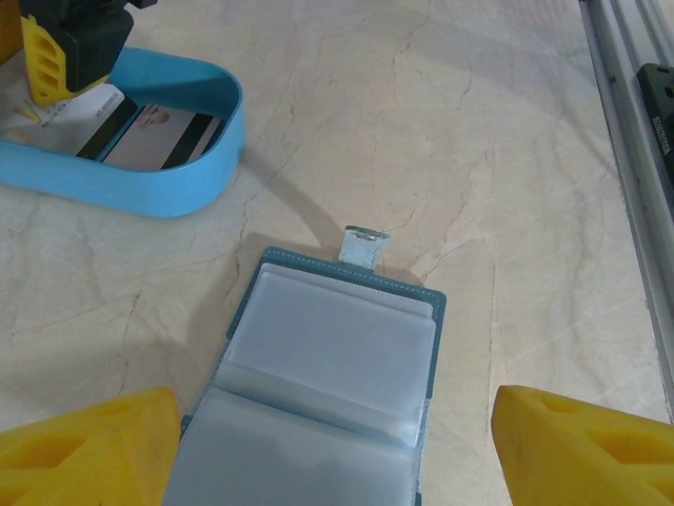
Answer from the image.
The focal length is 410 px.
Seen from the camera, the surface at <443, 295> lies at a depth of 226 mm.
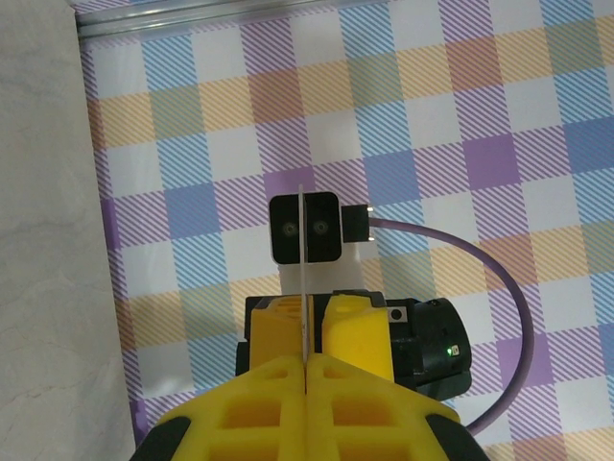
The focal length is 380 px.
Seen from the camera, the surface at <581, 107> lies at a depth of 670 mm.
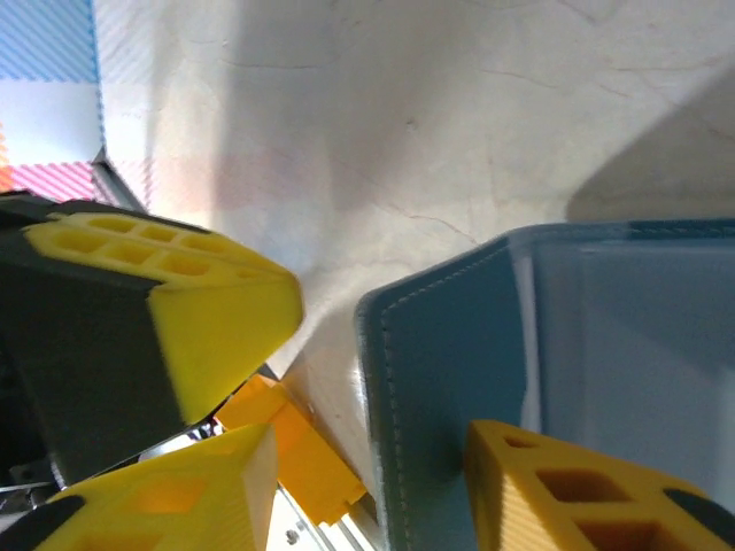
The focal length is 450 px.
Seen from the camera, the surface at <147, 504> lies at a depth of 71 mm.
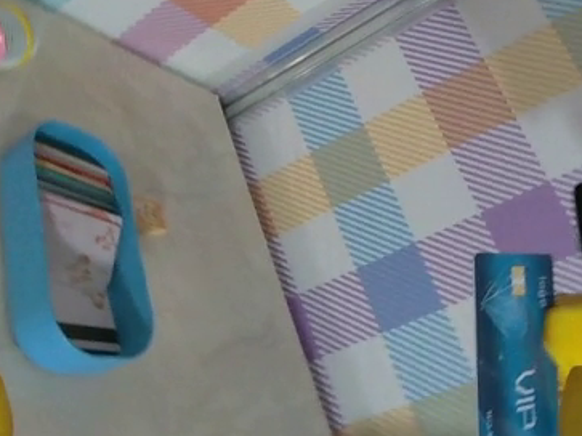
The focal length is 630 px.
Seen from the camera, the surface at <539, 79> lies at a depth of 766 mm.
